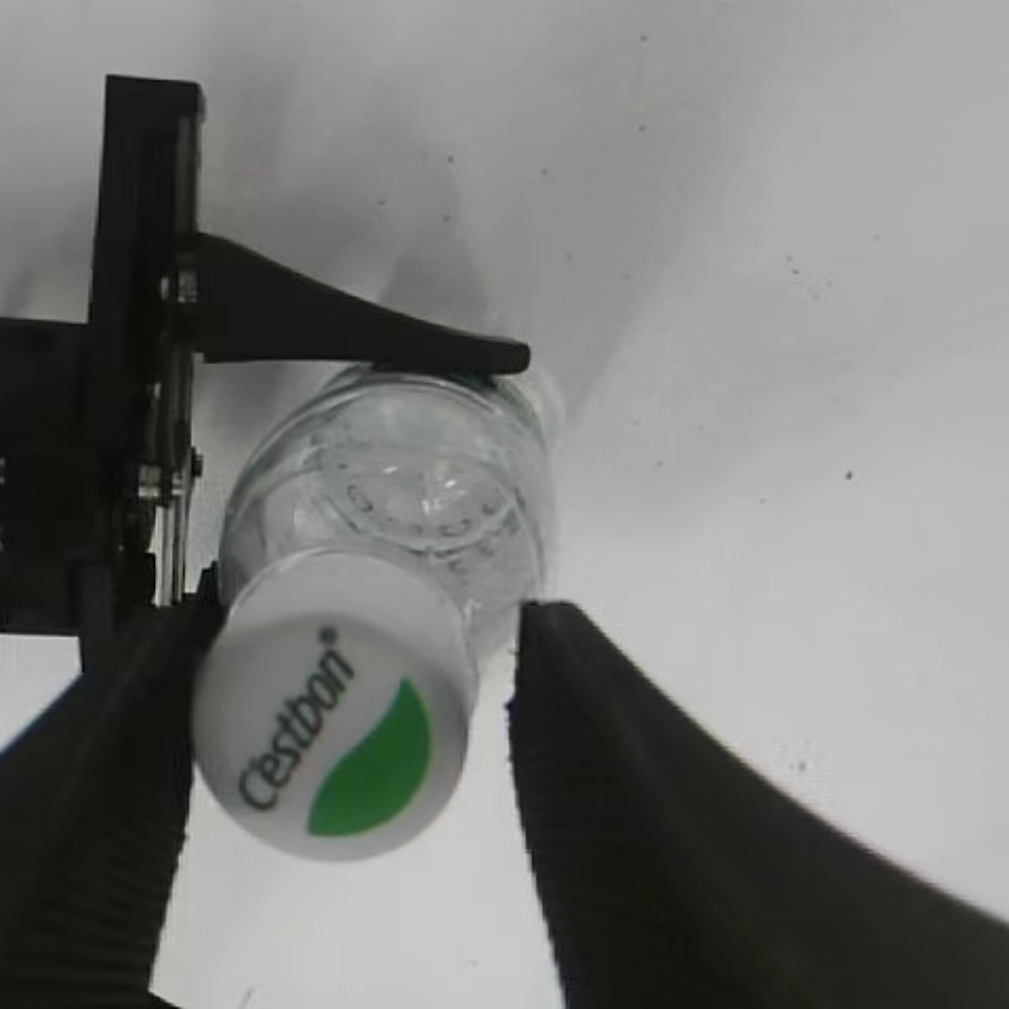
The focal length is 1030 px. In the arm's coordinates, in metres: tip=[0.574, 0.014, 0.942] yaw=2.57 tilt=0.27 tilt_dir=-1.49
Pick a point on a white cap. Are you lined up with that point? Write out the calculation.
White cap: pixel (335, 677)
Spot straight below the gripper: (356, 682)
Error right in the picture ~ -0.001 m
Error up in the picture ~ 0.004 m
Picture right, in the arm's axes = (cos(yaw), sin(yaw)) = (cos(2.57), sin(2.57)) = (-0.841, 0.541)
Picture up, in the arm's axes = (-sin(yaw), cos(yaw)) = (-0.541, -0.841)
Move = error right * picture right + error up * picture up = -0.001 * (-0.841, 0.541) + 0.004 * (-0.541, -0.841) = (-0.001, -0.004) m
Goal = tip + move = (0.574, 0.014) + (-0.001, -0.004) = (0.573, 0.010) m
Length of the move = sqrt((-0.001)**2 + (-0.004)**2) = 0.004 m
Lined up (within 0.02 m)? 0.004 < 0.02, so yes
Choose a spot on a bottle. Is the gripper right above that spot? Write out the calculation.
Bottle: pixel (326, 526)
Spot straight below the gripper: (356, 682)
Error right in the picture ~ -0.012 m
Error up in the picture ~ 0.005 m
Picture right, in the arm's axes = (cos(yaw), sin(yaw)) = (cos(2.57), sin(2.57)) = (-0.841, 0.541)
Picture up, in the arm's axes = (-sin(yaw), cos(yaw)) = (-0.541, -0.841)
Move = error right * picture right + error up * picture up = -0.012 * (-0.841, 0.541) + 0.005 * (-0.541, -0.841) = (0.007, -0.011) m
Goal = tip + move = (0.574, 0.014) + (0.007, -0.011) = (0.581, 0.003) m
Length of the move = sqrt(0.007**2 + (-0.011)**2) = 0.013 m
Lined up (within 0.02 m)? 0.013 < 0.02, so yes
